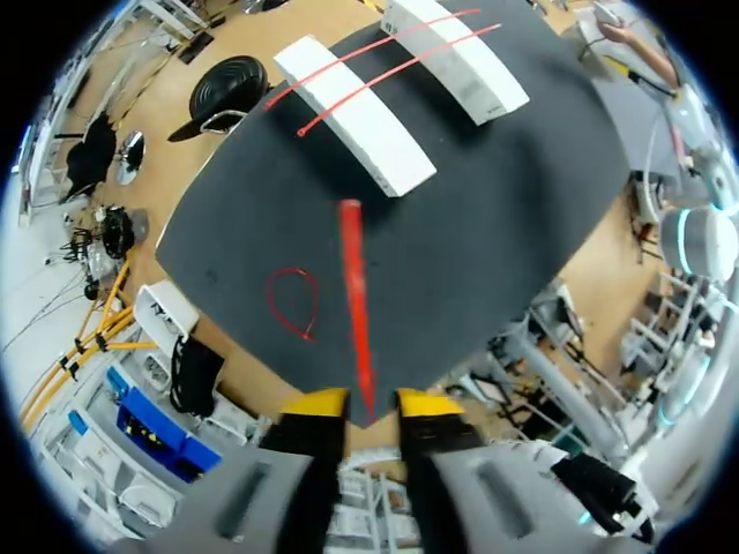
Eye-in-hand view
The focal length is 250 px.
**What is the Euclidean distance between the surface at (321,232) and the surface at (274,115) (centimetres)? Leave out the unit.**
23.2

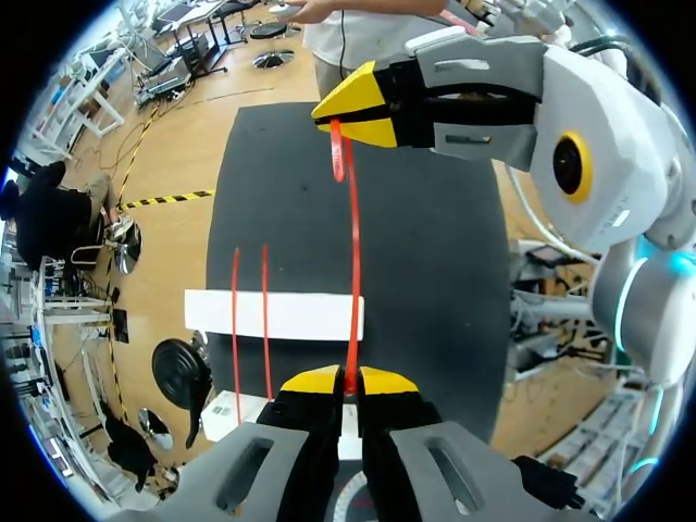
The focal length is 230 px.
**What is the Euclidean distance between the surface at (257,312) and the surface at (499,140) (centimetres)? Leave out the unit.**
32.6

